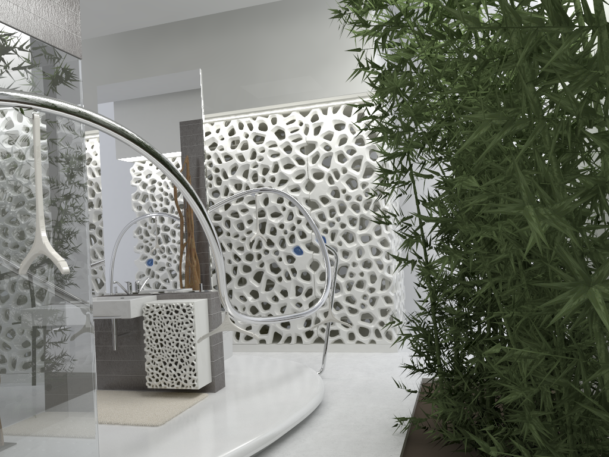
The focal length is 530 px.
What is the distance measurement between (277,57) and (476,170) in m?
5.38

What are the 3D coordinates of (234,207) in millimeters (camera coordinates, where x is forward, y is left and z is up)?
(7061, 943, 283)

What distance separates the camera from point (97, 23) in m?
5.96

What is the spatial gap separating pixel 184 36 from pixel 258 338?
4813 millimetres

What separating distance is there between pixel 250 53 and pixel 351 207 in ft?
7.64

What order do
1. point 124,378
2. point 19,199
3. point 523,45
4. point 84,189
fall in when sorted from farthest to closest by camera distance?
point 124,378 → point 84,189 → point 19,199 → point 523,45

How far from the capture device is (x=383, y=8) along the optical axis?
9.88 ft

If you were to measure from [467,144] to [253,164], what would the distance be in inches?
239

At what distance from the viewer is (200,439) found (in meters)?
3.42

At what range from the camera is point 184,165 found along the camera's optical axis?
15.6ft

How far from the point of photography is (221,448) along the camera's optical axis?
127 inches

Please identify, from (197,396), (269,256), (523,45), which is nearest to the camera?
(523,45)

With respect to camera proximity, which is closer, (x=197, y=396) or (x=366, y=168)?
(x=197, y=396)

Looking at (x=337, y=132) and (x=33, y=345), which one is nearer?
(x=33, y=345)

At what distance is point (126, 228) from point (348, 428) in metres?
2.68

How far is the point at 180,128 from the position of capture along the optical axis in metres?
4.78

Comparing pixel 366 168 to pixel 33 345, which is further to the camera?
pixel 366 168

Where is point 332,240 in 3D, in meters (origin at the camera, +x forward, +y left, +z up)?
(7.87, -0.42, -0.17)

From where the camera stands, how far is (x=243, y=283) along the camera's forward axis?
287 inches

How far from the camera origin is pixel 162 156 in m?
2.31

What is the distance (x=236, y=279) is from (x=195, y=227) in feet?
7.99

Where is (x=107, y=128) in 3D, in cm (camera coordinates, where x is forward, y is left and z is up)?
(206, 77, 39)

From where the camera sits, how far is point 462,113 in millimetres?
2898
